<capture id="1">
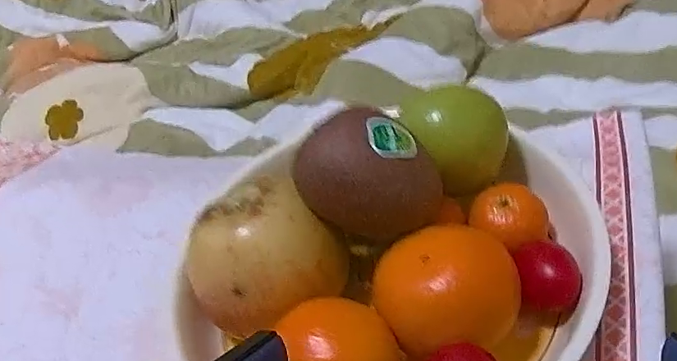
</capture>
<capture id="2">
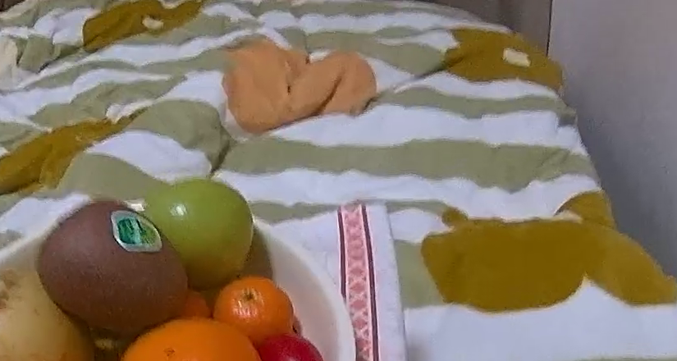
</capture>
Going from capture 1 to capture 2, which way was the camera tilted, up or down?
Up.
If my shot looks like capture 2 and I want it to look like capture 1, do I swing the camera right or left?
Left.
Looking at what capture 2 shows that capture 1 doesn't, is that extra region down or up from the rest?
Up.
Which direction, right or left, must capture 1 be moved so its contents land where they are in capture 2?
Left.
